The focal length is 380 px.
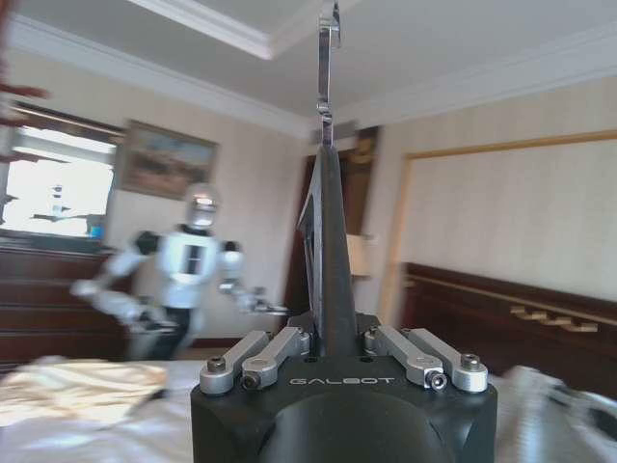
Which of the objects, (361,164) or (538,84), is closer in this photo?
(538,84)

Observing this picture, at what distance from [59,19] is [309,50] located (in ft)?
5.858

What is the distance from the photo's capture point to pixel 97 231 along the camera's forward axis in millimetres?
3103

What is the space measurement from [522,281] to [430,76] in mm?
1546

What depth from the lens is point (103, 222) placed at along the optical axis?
10.236 feet

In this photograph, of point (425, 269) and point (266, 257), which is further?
point (266, 257)

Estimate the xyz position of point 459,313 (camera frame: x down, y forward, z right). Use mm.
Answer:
(473, 2306, 905)

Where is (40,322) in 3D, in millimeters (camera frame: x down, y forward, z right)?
(600, 2613, -1872)

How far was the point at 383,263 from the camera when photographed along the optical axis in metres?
2.988

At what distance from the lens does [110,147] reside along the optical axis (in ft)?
10.197

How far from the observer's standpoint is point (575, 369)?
175.0 centimetres

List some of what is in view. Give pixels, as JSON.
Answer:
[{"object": "thin black clothes hanger", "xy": [326, 260]}]

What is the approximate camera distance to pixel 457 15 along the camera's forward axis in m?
1.958

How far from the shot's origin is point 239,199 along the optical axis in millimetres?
3780

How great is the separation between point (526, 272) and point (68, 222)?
324.4cm

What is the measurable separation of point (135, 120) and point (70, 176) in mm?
697

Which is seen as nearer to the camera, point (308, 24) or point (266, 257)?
point (308, 24)

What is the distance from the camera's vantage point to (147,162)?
3.289 meters
